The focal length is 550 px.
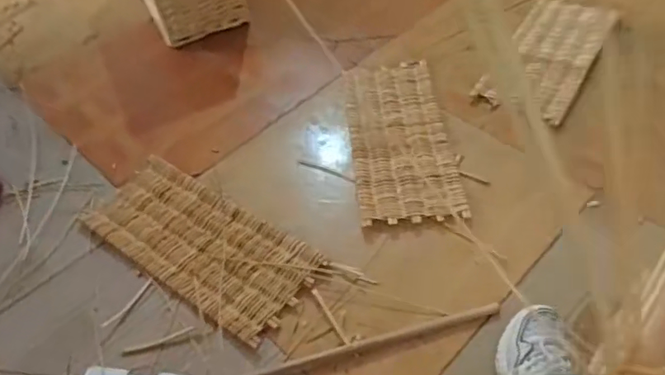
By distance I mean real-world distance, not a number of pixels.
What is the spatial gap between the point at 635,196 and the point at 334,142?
0.592 meters

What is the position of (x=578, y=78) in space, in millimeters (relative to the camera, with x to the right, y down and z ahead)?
(550, -244, 1236)

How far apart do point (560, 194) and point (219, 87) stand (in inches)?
33.92

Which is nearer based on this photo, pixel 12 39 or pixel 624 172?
pixel 624 172

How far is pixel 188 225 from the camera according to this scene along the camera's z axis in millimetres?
1059

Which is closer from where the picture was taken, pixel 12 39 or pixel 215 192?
pixel 215 192

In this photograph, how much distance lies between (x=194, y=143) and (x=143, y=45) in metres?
0.465

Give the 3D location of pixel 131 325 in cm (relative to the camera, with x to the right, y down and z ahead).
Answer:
(-34.6, 23.7, 95.2)

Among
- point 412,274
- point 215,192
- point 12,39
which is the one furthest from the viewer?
point 12,39

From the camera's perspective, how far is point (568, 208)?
40.80 inches

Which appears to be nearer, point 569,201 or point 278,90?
point 569,201

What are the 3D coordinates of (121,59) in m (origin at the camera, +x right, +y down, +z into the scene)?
(-0.565, -0.342, 1.482)

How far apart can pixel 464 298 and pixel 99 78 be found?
3.529ft

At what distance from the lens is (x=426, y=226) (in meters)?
1.005

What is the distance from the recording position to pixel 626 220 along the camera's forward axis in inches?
39.33

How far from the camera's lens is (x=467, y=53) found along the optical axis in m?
1.362

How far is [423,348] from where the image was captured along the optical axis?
868 millimetres

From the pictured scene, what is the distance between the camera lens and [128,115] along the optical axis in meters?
1.323

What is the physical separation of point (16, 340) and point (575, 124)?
1149mm

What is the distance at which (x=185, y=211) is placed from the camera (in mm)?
1069

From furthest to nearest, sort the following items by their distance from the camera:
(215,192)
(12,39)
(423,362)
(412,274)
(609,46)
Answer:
(12,39) > (609,46) > (215,192) > (412,274) > (423,362)

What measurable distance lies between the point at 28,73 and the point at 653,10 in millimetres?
1590

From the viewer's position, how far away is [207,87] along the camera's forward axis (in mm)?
1421
